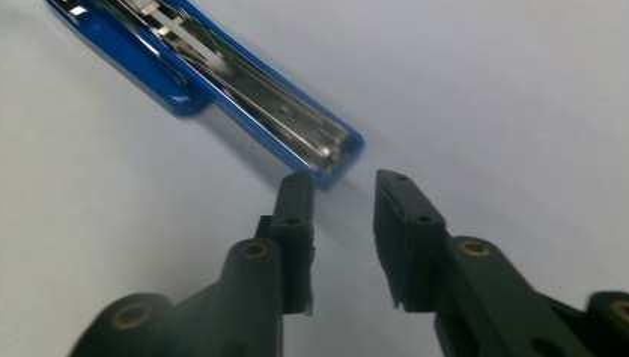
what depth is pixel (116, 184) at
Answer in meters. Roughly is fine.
0.15 m
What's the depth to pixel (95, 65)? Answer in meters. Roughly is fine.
0.18 m
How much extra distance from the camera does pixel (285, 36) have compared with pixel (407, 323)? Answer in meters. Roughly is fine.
0.05 m
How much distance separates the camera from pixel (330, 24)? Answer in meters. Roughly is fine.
0.18 m
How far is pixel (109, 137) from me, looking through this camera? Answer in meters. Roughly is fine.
0.16 m
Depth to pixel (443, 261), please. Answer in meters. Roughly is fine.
0.07 m
